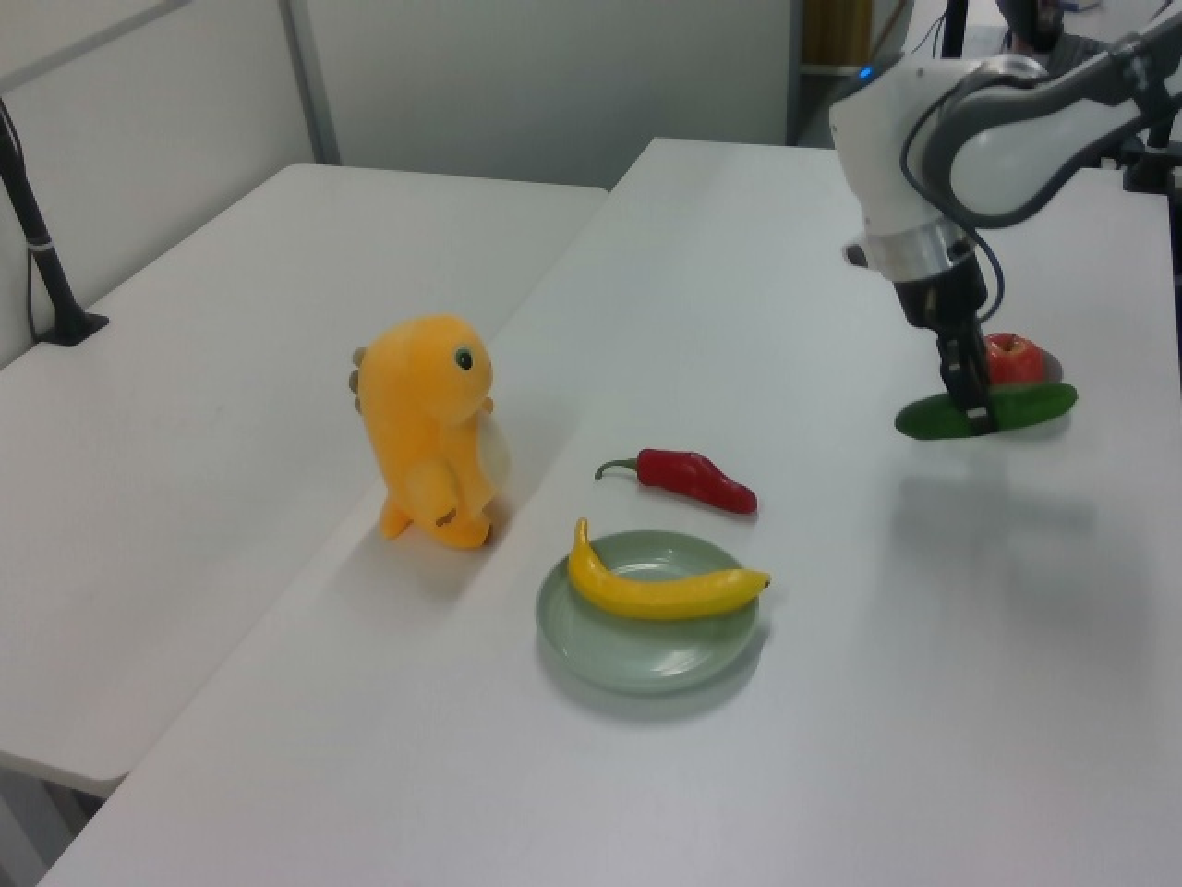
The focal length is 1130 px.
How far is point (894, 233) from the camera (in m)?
0.98
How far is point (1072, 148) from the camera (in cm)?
82.2
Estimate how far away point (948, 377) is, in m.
1.01
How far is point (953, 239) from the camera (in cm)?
97.3
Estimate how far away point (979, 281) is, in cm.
100.8
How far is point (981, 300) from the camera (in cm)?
101.1
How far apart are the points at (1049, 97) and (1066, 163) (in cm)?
5.0
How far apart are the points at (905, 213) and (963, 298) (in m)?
0.10
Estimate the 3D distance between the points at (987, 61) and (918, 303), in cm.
21.0
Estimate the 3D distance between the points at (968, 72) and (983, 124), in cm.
10.6
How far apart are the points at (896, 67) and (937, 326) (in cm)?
23.2
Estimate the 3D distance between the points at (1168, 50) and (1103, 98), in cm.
4.9
